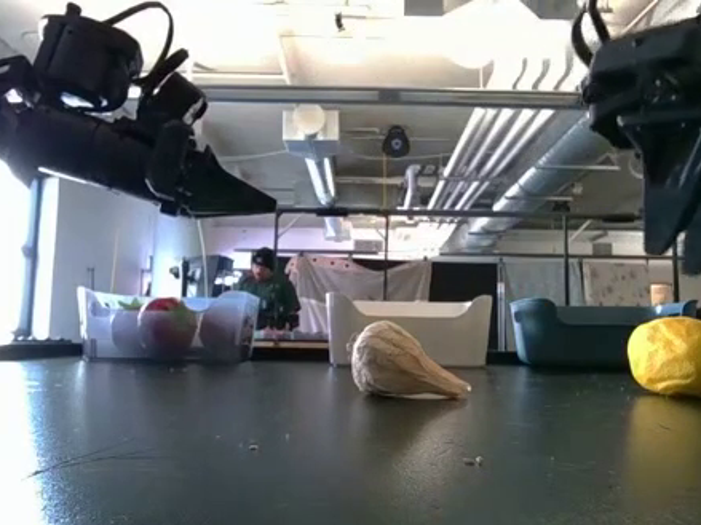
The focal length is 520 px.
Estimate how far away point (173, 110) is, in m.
0.441
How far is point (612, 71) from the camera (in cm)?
26.8
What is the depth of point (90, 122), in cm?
42.8
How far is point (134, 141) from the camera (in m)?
0.435
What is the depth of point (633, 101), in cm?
33.4
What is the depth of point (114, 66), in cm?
44.4
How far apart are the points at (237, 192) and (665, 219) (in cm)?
33.2
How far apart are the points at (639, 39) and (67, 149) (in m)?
0.411
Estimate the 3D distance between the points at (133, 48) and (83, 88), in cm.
6.1
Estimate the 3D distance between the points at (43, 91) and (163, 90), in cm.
9.6
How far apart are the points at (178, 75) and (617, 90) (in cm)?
34.2
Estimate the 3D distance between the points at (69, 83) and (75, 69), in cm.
1.4
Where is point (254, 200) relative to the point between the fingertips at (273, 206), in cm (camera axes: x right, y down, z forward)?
-1.4, -0.3, -1.8
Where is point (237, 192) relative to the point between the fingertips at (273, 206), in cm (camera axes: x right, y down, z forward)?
-2.8, -0.9, -2.7
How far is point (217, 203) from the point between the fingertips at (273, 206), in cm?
5.5
